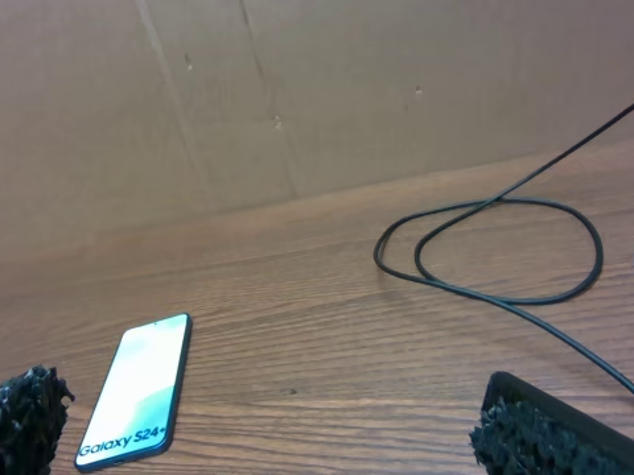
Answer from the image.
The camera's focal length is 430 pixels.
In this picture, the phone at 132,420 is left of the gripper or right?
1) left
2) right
1) left
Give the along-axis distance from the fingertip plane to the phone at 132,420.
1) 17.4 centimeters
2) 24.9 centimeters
1) 17.4 centimeters
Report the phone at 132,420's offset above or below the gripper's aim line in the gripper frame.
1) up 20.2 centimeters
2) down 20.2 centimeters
2) down 20.2 centimeters
